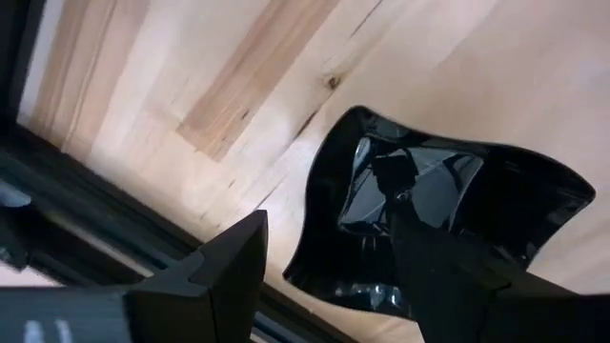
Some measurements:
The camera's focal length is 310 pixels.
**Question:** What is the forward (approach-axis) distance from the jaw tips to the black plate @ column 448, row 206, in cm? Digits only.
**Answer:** 3.1

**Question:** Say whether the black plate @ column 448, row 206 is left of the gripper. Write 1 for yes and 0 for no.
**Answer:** 0

